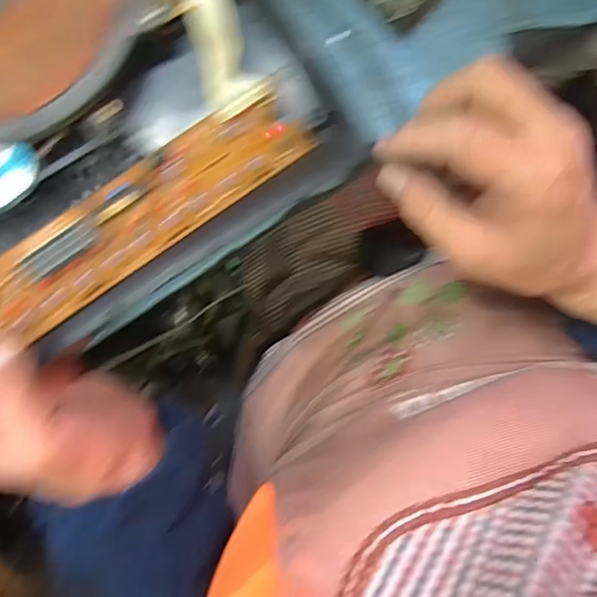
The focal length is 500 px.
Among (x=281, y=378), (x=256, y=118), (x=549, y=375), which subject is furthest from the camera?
(x=281, y=378)

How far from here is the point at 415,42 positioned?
29.9 centimetres

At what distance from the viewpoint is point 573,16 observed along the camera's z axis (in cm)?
28.3

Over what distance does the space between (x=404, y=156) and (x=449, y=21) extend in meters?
0.123

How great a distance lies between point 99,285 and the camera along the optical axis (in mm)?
302

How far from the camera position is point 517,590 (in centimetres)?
17.8

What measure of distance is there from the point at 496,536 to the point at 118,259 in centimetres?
23.5

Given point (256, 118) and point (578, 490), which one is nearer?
point (578, 490)

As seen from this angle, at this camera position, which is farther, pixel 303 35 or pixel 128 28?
pixel 303 35

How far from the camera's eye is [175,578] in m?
0.322

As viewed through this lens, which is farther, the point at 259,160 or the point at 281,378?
the point at 281,378

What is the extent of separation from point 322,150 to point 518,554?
0.238 m

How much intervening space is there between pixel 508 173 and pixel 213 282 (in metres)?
0.995

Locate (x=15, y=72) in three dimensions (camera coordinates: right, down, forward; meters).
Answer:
(-0.165, -0.133, 0.284)

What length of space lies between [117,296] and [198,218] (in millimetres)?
71

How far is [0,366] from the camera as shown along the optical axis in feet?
0.903

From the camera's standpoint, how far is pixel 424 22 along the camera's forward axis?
29.6 cm

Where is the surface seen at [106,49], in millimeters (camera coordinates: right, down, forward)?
(-108, -141, 271)

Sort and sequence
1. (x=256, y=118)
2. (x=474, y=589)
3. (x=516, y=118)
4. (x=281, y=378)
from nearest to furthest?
(x=474, y=589) → (x=516, y=118) → (x=256, y=118) → (x=281, y=378)

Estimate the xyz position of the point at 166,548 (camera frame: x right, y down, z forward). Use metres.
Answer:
(-0.078, 0.146, 0.315)

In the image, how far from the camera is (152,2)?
26.7cm

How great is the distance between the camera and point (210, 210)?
0.300m

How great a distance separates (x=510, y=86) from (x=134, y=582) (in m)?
0.342
